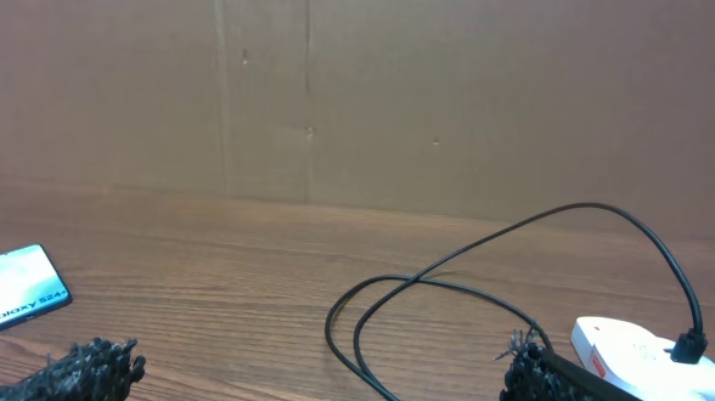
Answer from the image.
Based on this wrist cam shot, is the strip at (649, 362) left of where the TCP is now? no
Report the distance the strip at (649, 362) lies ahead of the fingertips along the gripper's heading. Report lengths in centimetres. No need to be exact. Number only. 13
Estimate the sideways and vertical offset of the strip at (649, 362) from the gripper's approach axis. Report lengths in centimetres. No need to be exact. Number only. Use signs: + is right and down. (23, 13)
